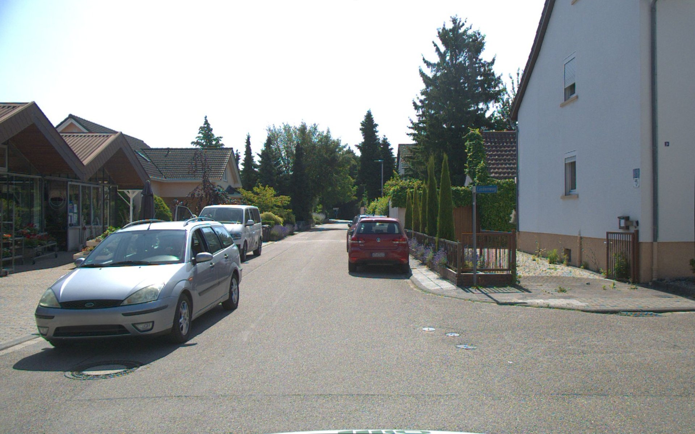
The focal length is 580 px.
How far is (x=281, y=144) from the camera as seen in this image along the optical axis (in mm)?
65377

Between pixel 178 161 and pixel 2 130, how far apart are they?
2951cm

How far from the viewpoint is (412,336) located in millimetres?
7666

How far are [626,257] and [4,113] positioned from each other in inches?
671

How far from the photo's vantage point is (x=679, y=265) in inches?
513

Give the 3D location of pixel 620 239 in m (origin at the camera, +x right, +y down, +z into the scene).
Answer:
(6.41, 0.61, 13.98)

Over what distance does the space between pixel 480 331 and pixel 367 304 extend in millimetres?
2861

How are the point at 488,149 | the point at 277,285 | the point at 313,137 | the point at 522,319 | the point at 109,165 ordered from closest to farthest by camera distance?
the point at 522,319
the point at 277,285
the point at 109,165
the point at 488,149
the point at 313,137

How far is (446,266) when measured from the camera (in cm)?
1469

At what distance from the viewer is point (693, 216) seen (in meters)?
13.0

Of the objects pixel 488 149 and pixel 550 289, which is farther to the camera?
pixel 488 149

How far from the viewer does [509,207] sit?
27222 millimetres

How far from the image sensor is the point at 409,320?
8.81m

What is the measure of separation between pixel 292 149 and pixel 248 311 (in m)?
57.2

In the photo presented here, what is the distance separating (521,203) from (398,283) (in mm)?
10175

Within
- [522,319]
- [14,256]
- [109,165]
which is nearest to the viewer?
[522,319]

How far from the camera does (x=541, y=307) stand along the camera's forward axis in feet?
33.5

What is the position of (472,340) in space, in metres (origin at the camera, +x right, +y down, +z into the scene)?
(1.53, 1.56, 7.52)

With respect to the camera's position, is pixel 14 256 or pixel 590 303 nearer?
pixel 590 303

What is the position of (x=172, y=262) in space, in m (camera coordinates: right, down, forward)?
(-2.53, 0.65, 8.17)

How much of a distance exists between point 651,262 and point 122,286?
11125mm

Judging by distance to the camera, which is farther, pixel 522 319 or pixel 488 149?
pixel 488 149

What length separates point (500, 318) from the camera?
9.10 m
